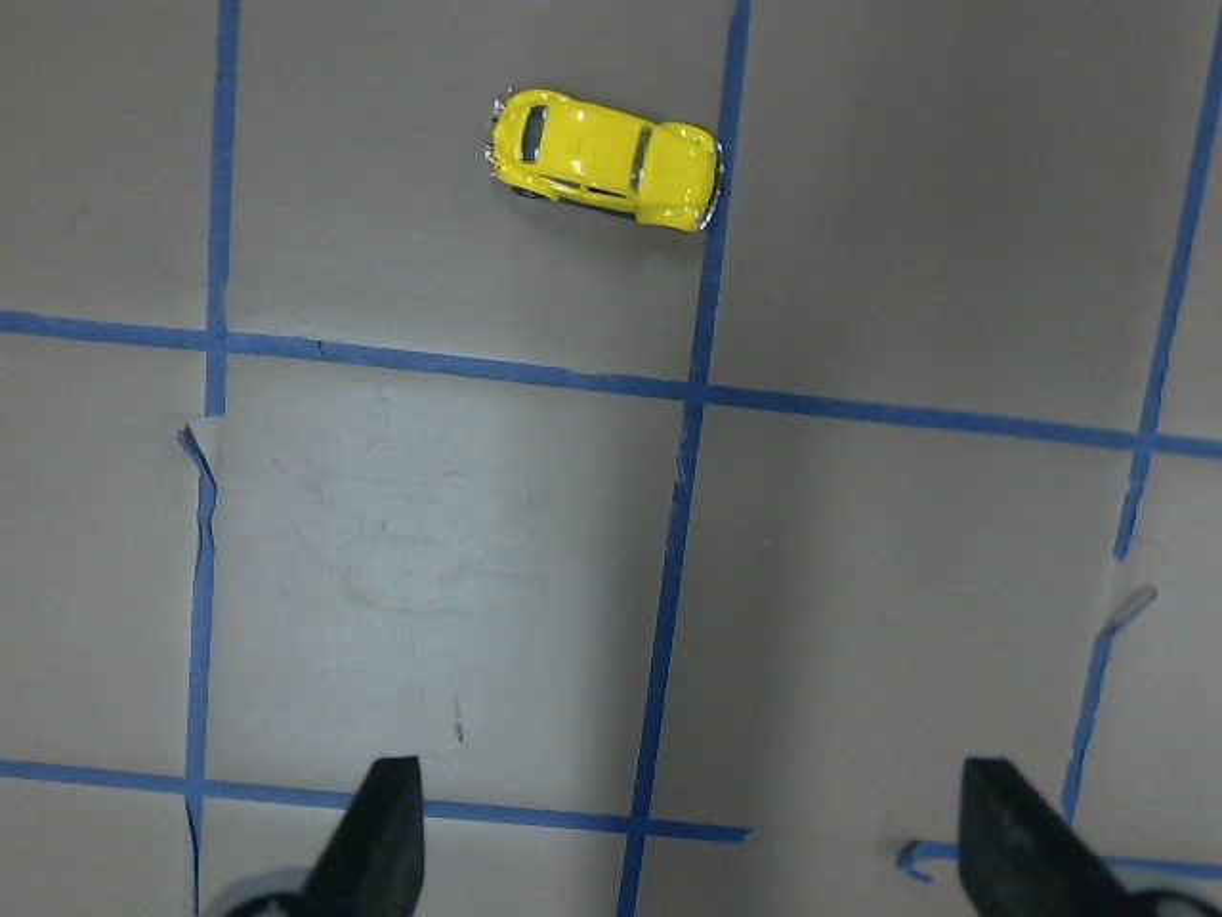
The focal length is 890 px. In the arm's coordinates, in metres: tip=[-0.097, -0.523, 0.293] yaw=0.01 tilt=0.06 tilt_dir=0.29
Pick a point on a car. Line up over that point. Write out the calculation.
Car: at (558, 148)
Spot straight below the gripper: (612, 515)
Error right in the image ≈ -0.022 m
Error up in the image ≈ 0.177 m
Image right, in the arm's axes = (cos(yaw), sin(yaw)) = (cos(0.01), sin(0.01)) = (1.000, 0.010)
Image up, in the arm's axes = (-sin(yaw), cos(yaw)) = (-0.010, 1.000)
Move = error right * image right + error up * image up = -0.022 * (1.000, 0.010) + 0.177 * (-0.010, 1.000) = (-0.024, 0.177) m
New position = tip + move = (-0.097, -0.523) + (-0.024, 0.177) = (-0.121, -0.346) m
Distance to move = sqrt((-0.024)^2 + 0.177^2) = 0.179 m
Already lined up (within 0.02 m)? 0.179 >= 0.02, so no
